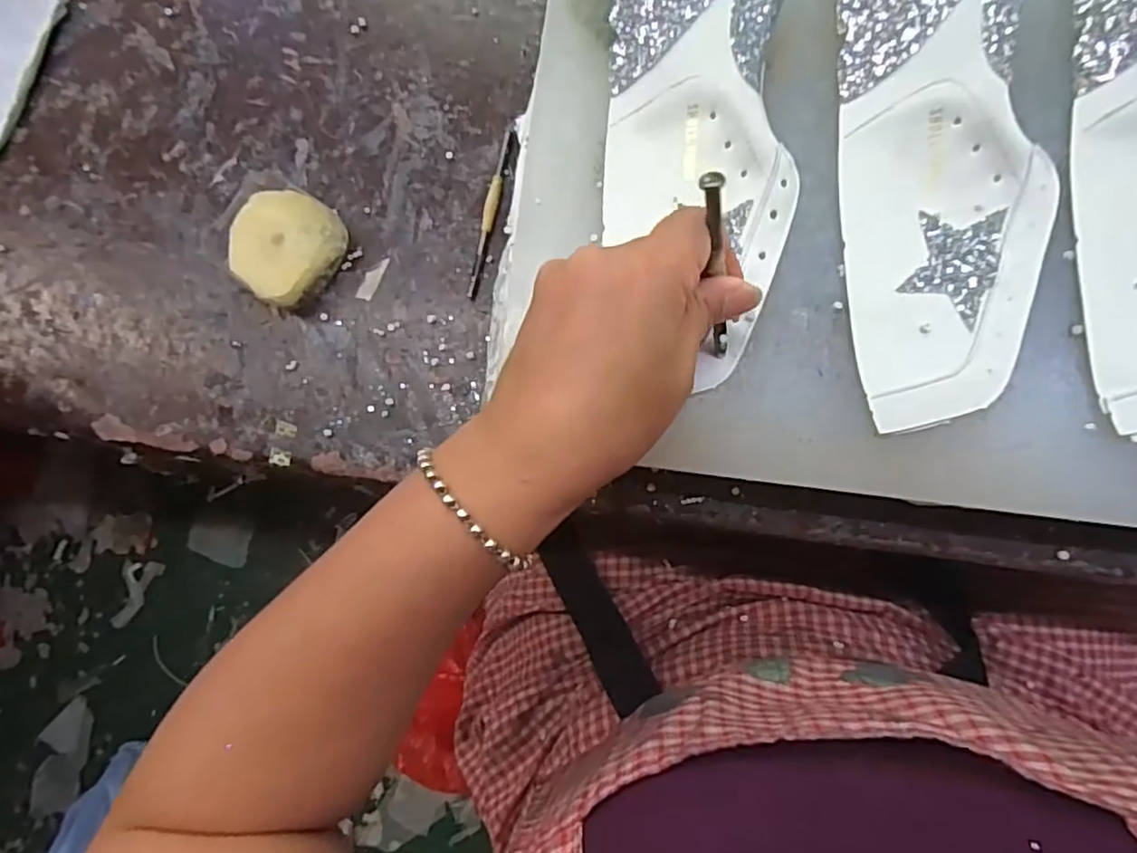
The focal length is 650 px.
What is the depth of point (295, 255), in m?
0.369
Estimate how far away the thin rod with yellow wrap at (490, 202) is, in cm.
37.8
